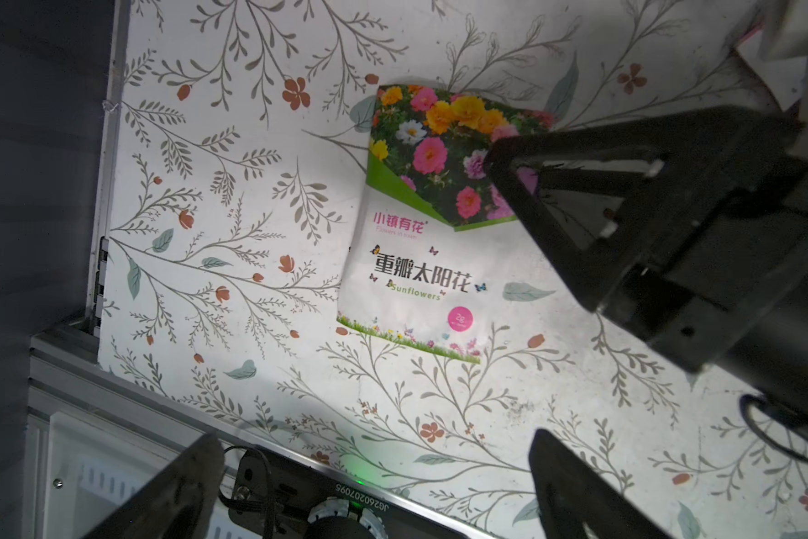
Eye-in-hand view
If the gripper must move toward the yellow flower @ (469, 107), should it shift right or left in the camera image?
right

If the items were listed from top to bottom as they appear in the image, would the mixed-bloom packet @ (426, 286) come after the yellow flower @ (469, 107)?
yes

